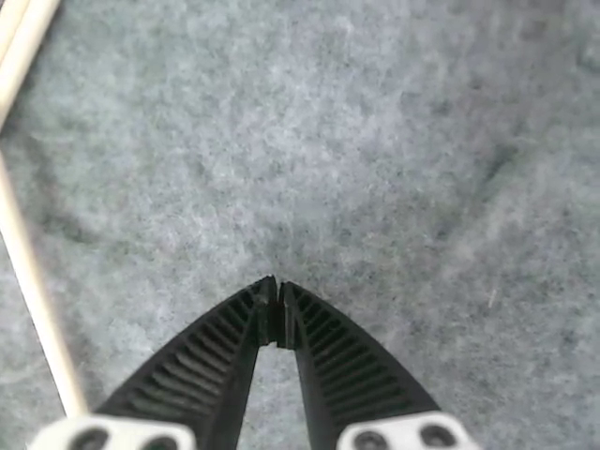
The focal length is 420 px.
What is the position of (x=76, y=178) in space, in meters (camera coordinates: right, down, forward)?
(-0.068, -0.014, 0.123)

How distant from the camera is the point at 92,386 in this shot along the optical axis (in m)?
0.129

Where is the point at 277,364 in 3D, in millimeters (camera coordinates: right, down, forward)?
(-10, 42, 129)

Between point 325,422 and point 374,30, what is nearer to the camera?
point 325,422

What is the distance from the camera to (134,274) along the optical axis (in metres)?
0.126

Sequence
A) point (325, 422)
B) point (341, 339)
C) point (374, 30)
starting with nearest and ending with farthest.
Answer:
1. point (325, 422)
2. point (341, 339)
3. point (374, 30)

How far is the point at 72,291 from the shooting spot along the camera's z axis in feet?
0.413

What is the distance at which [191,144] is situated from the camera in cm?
12.2

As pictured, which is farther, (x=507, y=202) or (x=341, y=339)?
(x=507, y=202)

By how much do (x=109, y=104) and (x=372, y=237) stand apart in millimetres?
85

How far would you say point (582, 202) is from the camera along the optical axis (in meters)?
0.124

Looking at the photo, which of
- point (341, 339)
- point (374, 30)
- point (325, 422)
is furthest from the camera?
point (374, 30)

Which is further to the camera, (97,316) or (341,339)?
(97,316)

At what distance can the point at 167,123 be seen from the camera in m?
0.122

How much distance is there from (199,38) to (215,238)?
0.057 meters

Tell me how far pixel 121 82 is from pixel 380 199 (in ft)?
0.266

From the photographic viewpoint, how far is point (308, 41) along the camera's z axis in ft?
0.392

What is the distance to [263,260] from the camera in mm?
126

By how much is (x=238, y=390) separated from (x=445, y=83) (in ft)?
0.321

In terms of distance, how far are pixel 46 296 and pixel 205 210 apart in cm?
5.0

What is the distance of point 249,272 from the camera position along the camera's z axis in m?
0.126

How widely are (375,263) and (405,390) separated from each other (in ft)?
0.156

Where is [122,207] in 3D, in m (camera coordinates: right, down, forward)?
(-0.055, -0.005, 0.124)
